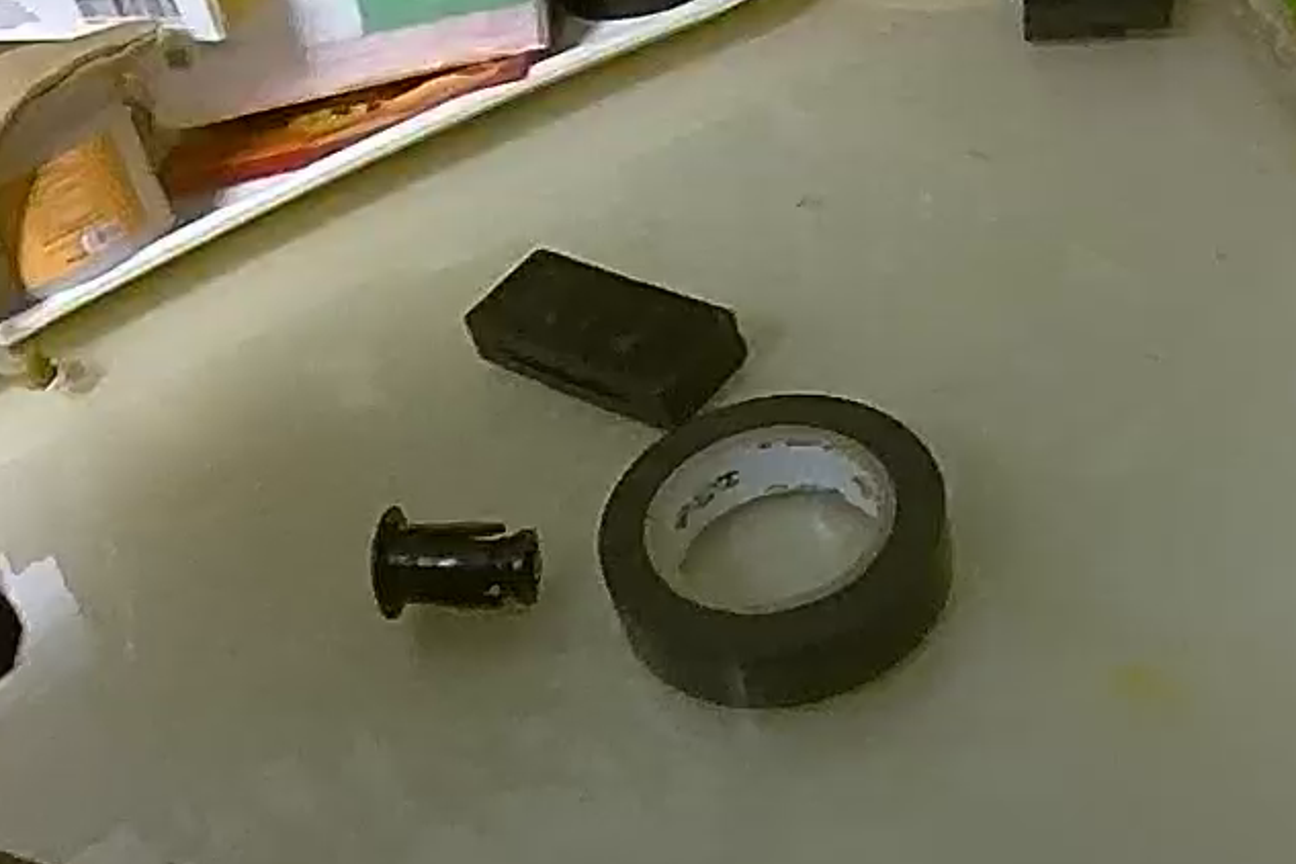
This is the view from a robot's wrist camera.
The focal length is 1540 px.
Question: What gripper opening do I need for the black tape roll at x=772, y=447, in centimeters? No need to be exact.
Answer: 7 cm

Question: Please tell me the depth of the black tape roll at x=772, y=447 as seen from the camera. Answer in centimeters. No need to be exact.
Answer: 33 cm

